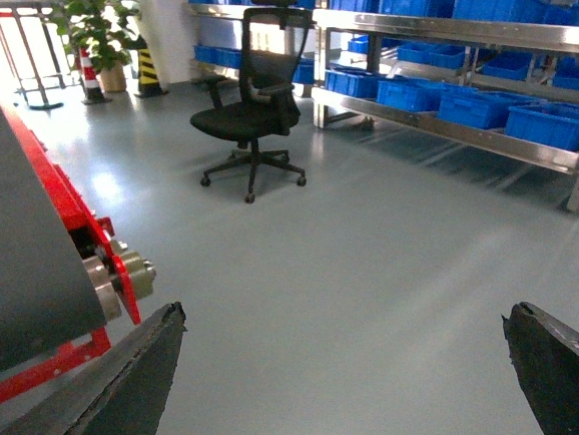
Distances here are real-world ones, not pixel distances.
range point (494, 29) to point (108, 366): 244.0 cm
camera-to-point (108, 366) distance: 7.7 cm
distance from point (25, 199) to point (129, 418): 68.7 cm
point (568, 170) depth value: 198.8 cm
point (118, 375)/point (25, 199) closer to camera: point (118, 375)
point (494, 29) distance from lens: 202.5 cm
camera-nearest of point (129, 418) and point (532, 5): point (129, 418)
